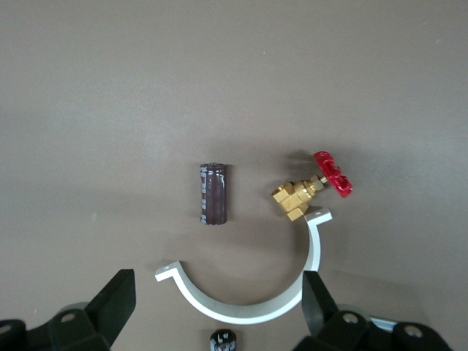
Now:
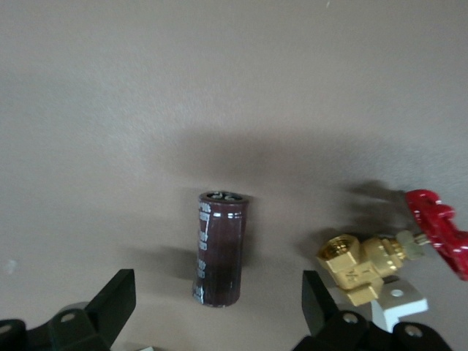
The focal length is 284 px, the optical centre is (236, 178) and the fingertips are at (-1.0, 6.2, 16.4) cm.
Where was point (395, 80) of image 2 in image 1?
[306, 92]
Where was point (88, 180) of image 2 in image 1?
[135, 163]
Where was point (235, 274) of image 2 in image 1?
[223, 205]
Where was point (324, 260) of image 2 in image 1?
[272, 196]
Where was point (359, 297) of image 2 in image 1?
[293, 215]
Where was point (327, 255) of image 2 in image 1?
[274, 193]
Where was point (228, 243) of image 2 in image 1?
[217, 187]
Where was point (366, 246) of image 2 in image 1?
[295, 186]
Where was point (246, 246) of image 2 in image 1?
[230, 193]
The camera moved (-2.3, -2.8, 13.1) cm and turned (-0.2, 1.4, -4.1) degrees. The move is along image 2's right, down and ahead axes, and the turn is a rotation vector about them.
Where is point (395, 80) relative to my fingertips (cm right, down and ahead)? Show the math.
Same point in image 1: (306, 92)
Lens distortion: small
With the camera's turn undone = (306, 92) rotated by (0.2, -1.4, 4.1) degrees = (305, 96)
Parallax in x = 305 - 395 = -90 px
Pixels from centre = 305 - 236 = 69 px
Depth = (focal length * move right - pixels from centre * move ahead) / parallax = (284 * (-2.3) - 69 * 13.1) / (-90) = (-653.2 - 903.9) / (-90) = -1557.1 / (-90) = 17.3 cm
Right of the camera = (x - centre x) * depth / focal length = (395 - 236) * 17.3 / 284 = 9.7 cm
Down from the camera = (y - centre y) * depth / focal length = (80 - 178) * 17.3 / 284 = -6.0 cm
From the fingertips = (right, down, depth) - fingertips = (9.7, -6.0, 17.3) - (-1.0, 6.2, 16.4) = (10.7, -12.2, 0.9) cm
Would closing now pinch that exact spot? no
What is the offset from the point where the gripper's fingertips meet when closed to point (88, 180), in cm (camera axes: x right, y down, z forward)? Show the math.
Same point in image 1: (135, 163)
Lens distortion: small
With the camera's turn undone = (135, 163) rotated by (0.2, -1.4, 4.1) degrees = (128, 154)
Parallax in x = 128 - 88 = 40 px
Pixels from centre = 128 - 236 = -108 px
Depth = (focal length * move right - pixels from centre * move ahead) / parallax = (284 * (-2.3) - (-108) * 13.1) / 40 = (-653.2 - (-1414.8)) / 40 = 761.6 / 40 = 19.0 cm
Right of the camera = (x - centre x) * depth / focal length = (88 - 236) * 19.0 / 284 = -9.9 cm
Down from the camera = (y - centre y) * depth / focal length = (180 - 178) * 19.0 / 284 = 0.1 cm
From the fingertips = (right, down, depth) - fingertips = (-9.9, 0.1, 19.0) - (-1.0, 6.2, 16.4) = (-8.9, -6.1, 2.6) cm
Would closing now pinch that exact spot? no
